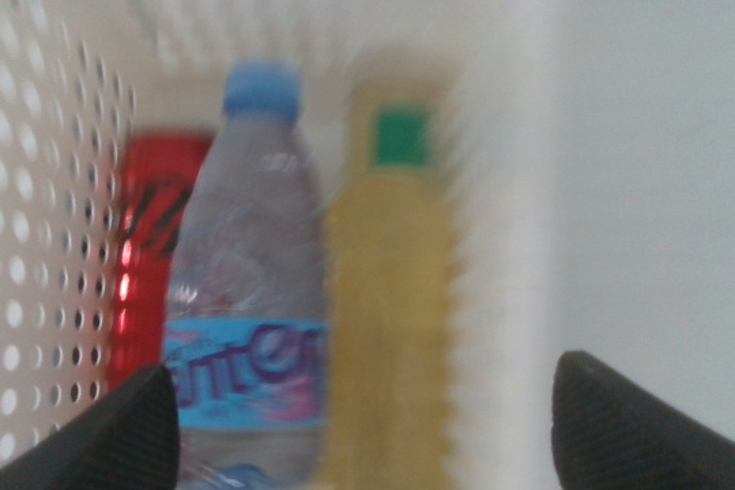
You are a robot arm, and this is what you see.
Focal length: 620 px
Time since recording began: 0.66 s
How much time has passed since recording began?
0.66 s have passed since recording began.

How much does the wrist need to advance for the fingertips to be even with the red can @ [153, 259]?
Roughly 165mm.

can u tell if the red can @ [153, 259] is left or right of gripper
That's left.

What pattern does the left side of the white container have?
Rows of small holes

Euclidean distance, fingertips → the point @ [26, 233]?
The fingertips are 159mm from the point @ [26, 233].

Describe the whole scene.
A blurry view looks down into a white container holding a red can, a clear plastic bottle and a yellowish bottle-shaped item with a green patch near its top. Two dark gripper fingers reach in from the lower left and lower right. A plain pale surface lies to the right of the container.

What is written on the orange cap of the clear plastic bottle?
The cap is blue, with no visible writing.

